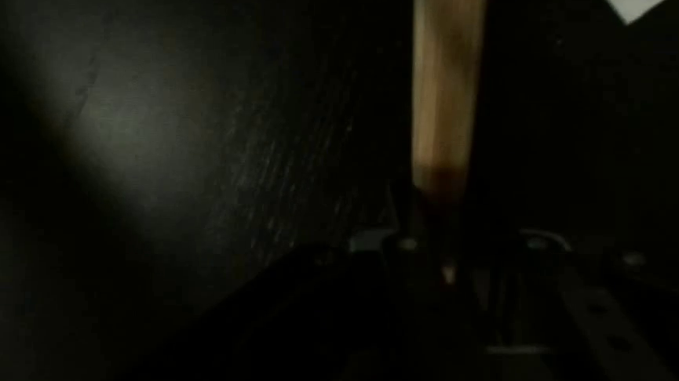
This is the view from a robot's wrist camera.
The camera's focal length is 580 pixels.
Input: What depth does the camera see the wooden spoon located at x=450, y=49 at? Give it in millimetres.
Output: 152 mm
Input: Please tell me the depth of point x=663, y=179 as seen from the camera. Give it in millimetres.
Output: 189 mm
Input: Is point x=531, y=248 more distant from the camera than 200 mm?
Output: nope
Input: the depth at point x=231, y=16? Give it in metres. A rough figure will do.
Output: 0.17 m
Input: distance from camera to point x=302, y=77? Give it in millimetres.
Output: 179 mm
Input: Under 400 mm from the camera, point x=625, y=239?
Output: yep
